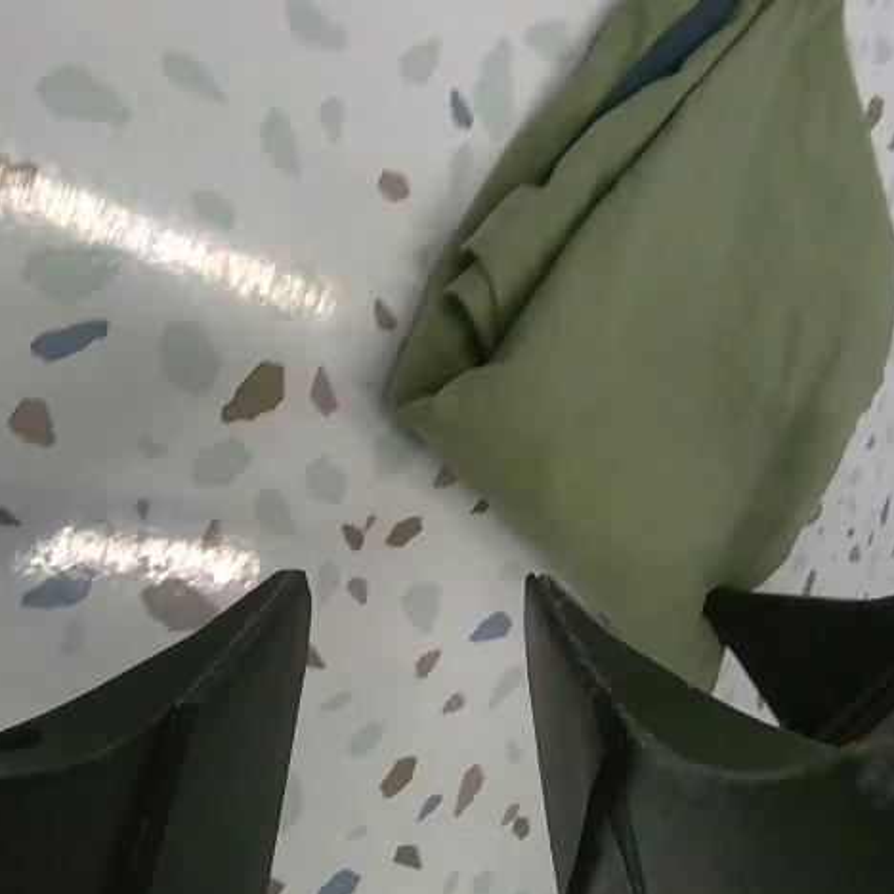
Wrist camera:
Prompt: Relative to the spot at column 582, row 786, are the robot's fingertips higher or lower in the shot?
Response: Higher.

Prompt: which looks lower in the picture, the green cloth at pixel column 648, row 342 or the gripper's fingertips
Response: The gripper's fingertips.

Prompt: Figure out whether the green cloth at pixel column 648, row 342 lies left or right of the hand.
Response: Right.

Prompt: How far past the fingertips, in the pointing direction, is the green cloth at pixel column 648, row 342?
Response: Roughly 13 centimetres.

